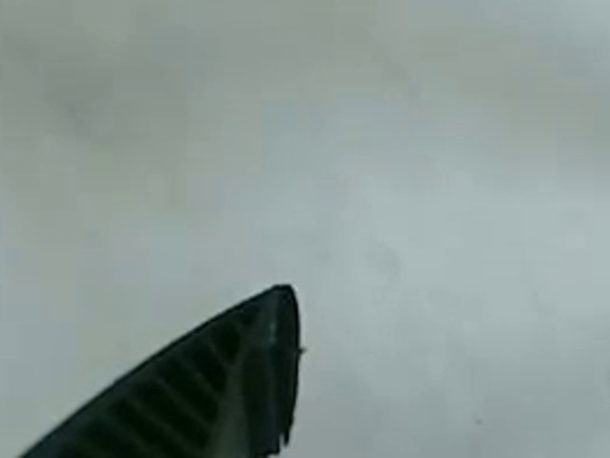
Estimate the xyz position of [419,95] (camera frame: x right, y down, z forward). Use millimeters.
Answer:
(16, -18, 142)

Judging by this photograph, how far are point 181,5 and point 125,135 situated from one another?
22mm

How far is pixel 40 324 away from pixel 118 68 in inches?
1.93

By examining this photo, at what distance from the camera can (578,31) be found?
134mm

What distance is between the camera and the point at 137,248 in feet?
0.530

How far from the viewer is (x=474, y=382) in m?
0.166

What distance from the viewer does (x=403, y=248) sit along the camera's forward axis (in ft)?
0.509

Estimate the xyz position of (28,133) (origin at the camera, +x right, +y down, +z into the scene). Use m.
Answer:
(-0.040, -0.014, 0.153)

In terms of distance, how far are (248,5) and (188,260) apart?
0.140 feet

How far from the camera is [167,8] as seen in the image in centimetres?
14.0

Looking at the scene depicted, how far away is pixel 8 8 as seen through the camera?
0.472ft

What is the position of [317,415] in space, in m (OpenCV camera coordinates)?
(0.002, 0.031, 0.174)

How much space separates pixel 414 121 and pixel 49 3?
5.2cm

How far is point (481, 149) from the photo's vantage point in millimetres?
145

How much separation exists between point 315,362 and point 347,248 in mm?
22

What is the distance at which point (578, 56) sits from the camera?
13.5cm

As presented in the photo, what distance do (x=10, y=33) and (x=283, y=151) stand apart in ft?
0.135

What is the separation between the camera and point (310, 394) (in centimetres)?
17.2
